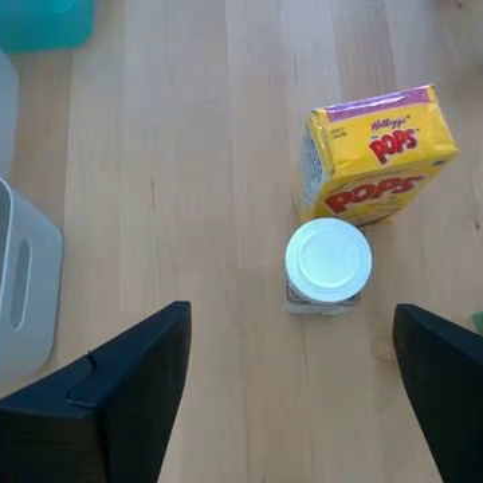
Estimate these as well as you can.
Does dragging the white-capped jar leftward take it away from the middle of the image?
no

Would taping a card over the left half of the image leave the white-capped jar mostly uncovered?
yes

